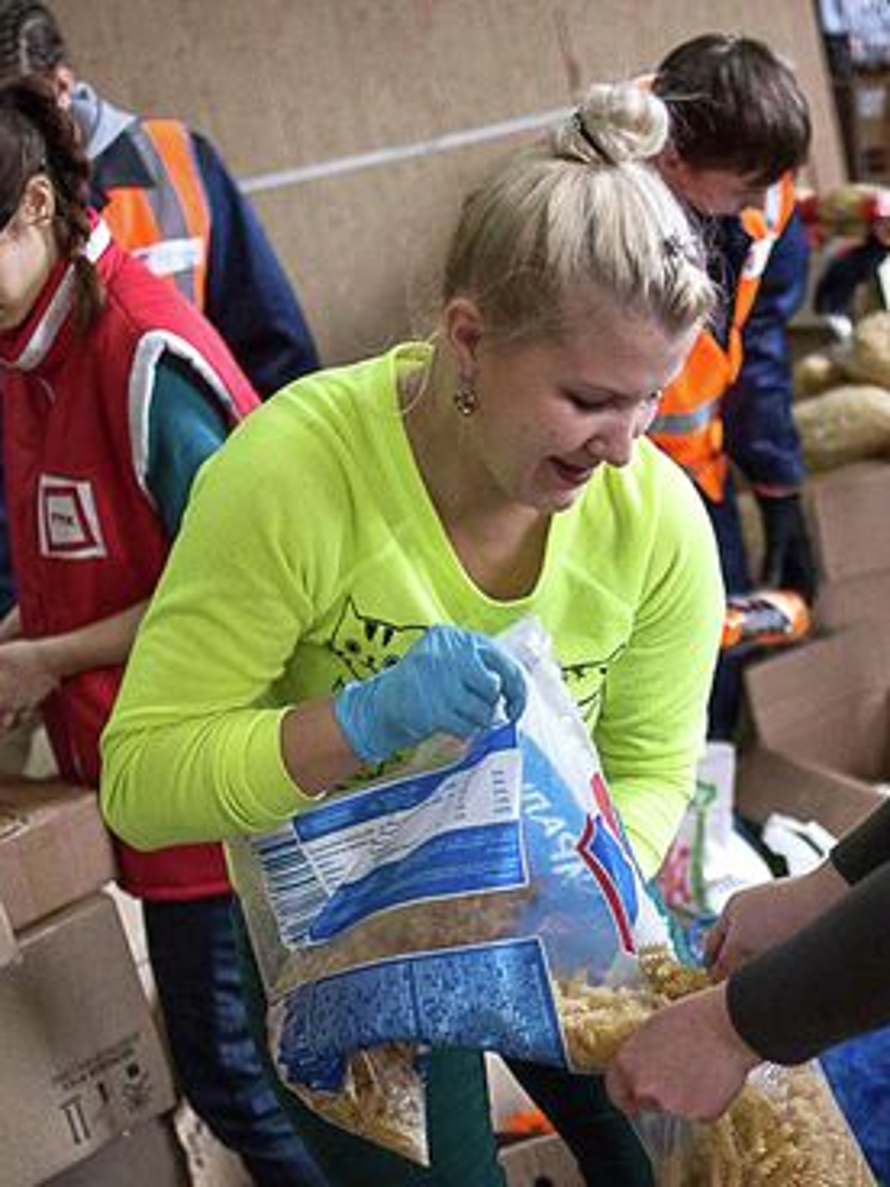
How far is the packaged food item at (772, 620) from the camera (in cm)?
273.4
